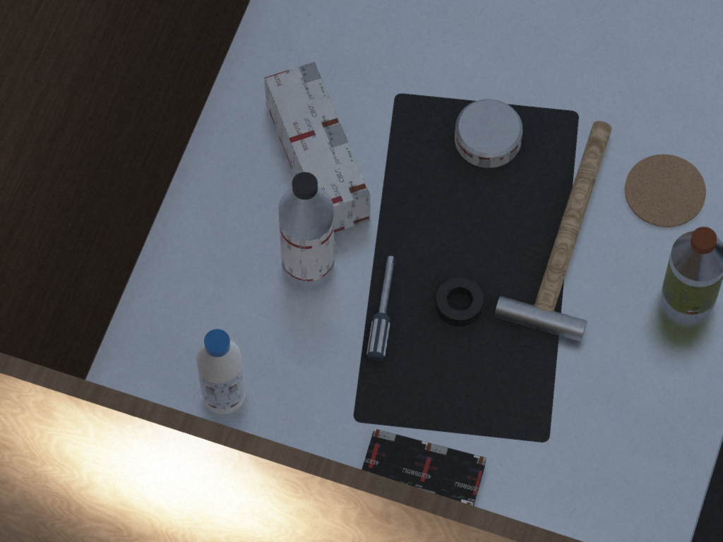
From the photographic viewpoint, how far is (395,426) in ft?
9.900

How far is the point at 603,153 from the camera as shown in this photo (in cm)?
316.5

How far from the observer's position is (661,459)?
299.9cm

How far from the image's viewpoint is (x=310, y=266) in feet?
10.011

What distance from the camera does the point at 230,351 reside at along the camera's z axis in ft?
9.566

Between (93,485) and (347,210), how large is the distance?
63.1 cm

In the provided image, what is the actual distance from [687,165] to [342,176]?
44.4cm

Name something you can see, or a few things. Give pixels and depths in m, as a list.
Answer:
- box (317, 141): 3.111 m

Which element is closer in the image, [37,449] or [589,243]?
[37,449]

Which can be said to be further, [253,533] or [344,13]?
[344,13]

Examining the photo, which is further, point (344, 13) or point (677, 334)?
point (344, 13)

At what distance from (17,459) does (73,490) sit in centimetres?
7.0

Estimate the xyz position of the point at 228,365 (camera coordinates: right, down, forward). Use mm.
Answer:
(-155, 110, 2920)

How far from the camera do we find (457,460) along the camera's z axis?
297.3cm

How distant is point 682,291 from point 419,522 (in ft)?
2.489

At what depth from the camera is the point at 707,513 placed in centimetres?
387.9

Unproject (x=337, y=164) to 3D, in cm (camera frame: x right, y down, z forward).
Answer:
(-3.0, -13.2, 309.7)

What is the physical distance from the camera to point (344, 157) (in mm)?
3101
